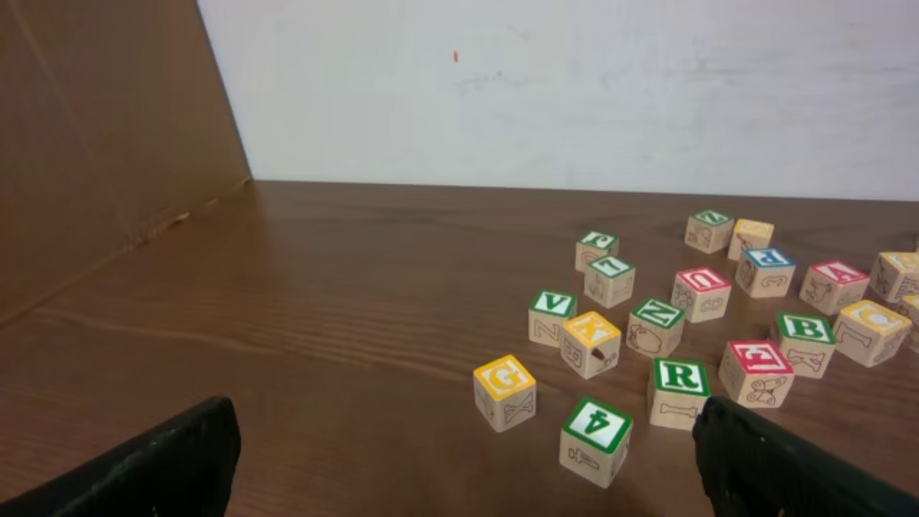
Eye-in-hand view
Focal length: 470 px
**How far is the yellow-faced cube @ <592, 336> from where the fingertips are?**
About 242 mm.

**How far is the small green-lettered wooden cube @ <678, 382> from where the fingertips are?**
About 228 mm.

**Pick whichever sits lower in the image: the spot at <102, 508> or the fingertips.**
The spot at <102, 508>.

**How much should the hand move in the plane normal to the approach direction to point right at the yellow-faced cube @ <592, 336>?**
Right 89 mm, then down 116 mm.

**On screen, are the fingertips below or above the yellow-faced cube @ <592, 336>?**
Below.

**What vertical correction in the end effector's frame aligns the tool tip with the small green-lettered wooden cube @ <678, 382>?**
Down 117 mm.

